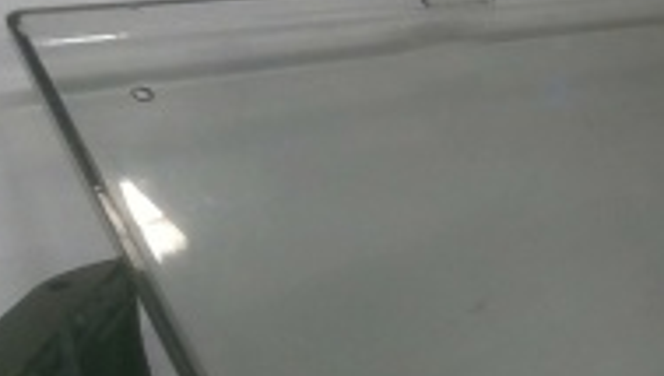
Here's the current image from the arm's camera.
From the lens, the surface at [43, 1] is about 13.6 centimeters away.
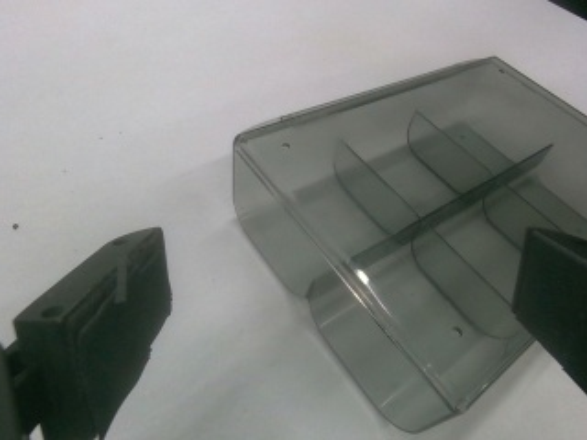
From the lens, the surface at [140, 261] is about 8.1 centimeters away.
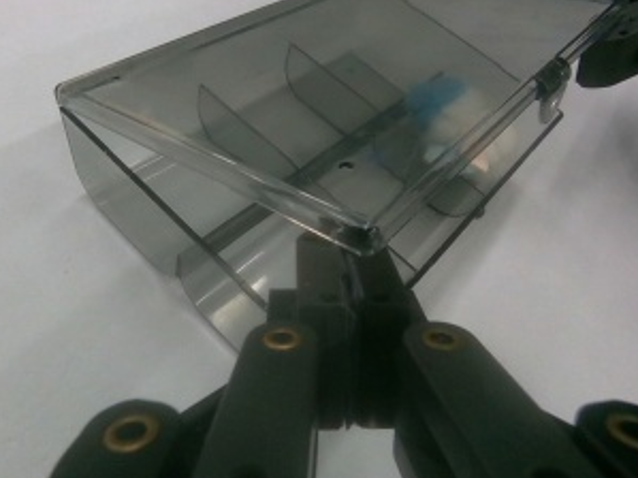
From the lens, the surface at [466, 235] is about 22.5 centimeters away.
